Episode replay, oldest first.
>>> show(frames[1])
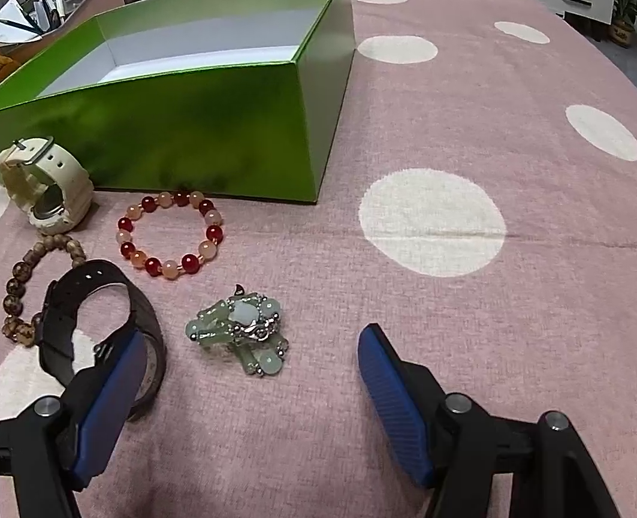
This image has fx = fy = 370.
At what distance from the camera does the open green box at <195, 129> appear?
151 millimeters or so.

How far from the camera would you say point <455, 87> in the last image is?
Roughly 241 millimeters from the viewpoint.

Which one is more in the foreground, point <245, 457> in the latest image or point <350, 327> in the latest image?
That's point <245, 457> in the latest image.

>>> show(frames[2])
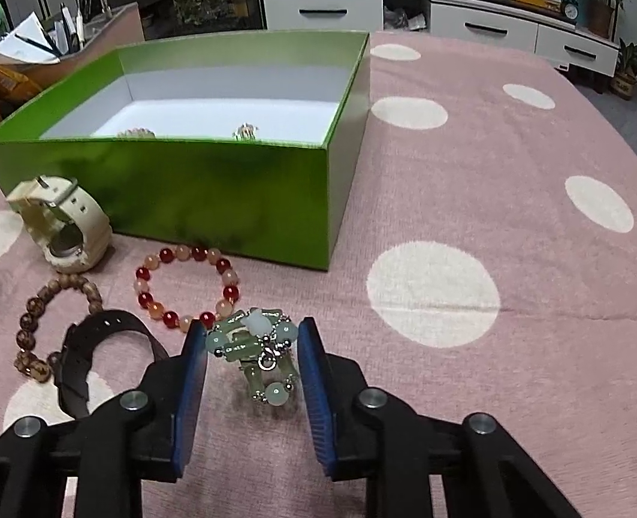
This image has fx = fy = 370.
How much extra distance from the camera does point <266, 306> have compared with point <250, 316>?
About 54 millimeters further away.

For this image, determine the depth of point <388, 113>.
318 millimeters.

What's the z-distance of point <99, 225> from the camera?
Roughly 179 millimeters.

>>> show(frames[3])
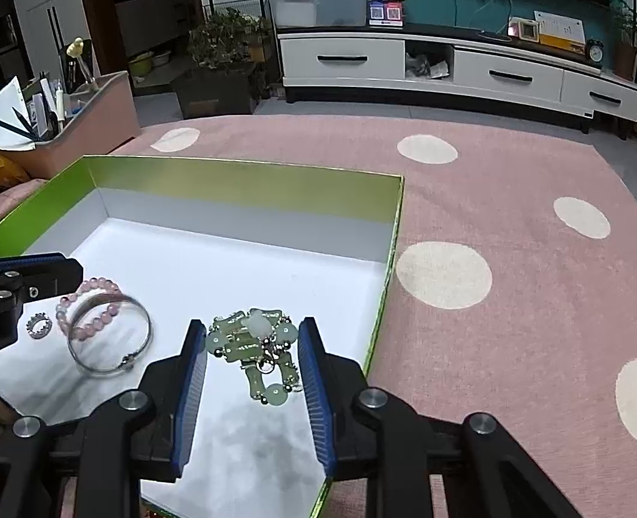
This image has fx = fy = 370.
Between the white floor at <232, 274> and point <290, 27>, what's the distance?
Just about 1655 millimeters.

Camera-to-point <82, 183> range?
Somewhere near 278 millimeters.

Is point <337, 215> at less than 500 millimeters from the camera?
Yes.

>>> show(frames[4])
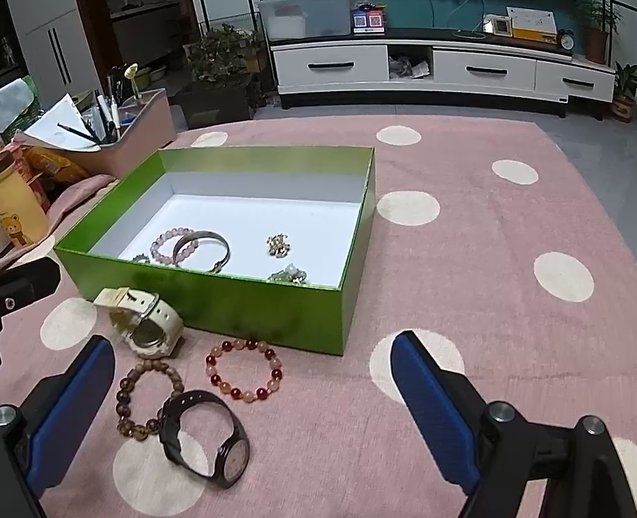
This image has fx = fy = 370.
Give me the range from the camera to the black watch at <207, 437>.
Maybe 228 millimeters.

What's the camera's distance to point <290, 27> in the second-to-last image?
I'd estimate 1498 millimeters.

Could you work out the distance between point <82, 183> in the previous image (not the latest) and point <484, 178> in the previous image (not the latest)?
Roughly 395 millimeters in a straight line.

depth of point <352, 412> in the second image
Maybe 79 millimeters.

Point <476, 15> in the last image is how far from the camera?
About 1644 millimeters from the camera.

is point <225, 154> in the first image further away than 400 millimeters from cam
No.

